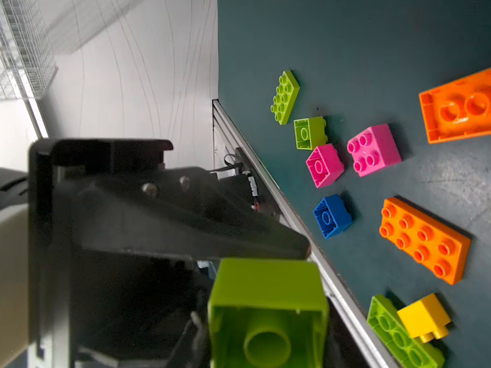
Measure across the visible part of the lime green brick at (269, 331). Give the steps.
Real size ~ 3.2 cm
Opposite edges: (209, 329), (326, 333)
Size in the image = sqrt((326 - 209)**2 + (333 - 329)**2) = 117 px
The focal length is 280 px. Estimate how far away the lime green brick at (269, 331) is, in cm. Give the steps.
Depth = focal length * real size / size in the image = 280 * 3.2 / 117 = 7.7 cm
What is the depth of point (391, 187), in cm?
23.5
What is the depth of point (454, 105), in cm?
17.1
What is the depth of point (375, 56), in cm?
23.2
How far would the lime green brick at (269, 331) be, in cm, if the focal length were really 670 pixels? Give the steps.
Depth = focal length * real size / size in the image = 670 * 3.2 / 117 = 18.3 cm
